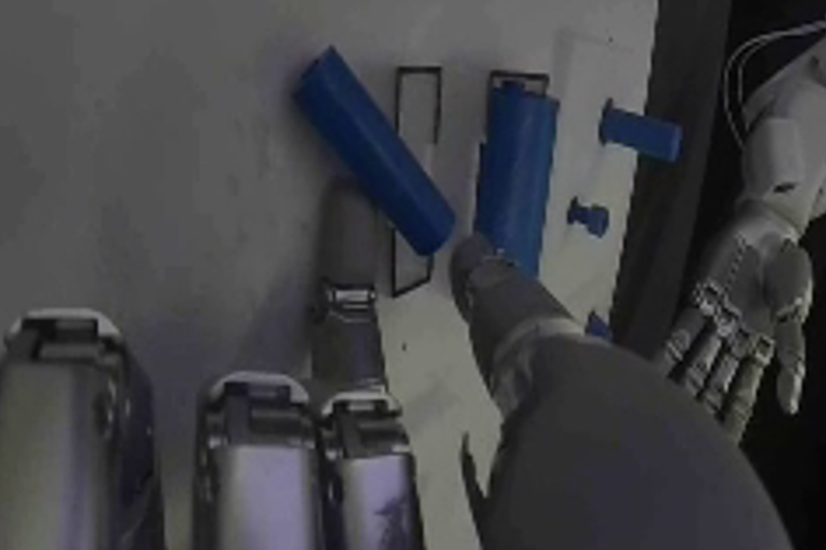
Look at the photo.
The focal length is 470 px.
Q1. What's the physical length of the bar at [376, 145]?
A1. It's about 5.8 cm long.

